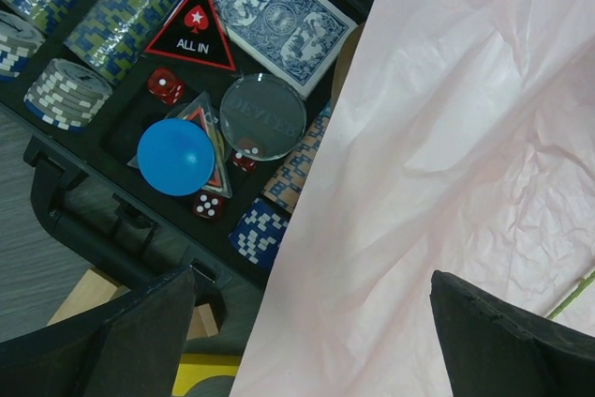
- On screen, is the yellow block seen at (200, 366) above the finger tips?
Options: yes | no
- no
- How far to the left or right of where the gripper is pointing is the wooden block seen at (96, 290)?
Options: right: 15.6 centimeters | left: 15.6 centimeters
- left: 15.6 centimeters
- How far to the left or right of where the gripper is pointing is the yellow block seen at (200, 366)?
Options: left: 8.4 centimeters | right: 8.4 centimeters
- left: 8.4 centimeters
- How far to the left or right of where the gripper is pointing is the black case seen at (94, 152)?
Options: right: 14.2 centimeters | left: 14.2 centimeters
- left: 14.2 centimeters
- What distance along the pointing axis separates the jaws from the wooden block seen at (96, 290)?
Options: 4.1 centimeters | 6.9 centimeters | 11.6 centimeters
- 6.9 centimeters
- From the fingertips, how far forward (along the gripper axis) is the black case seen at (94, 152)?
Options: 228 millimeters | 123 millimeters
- 123 millimeters
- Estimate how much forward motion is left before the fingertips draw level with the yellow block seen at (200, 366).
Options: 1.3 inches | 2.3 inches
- 1.3 inches
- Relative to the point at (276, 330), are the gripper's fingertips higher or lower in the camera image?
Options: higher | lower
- higher
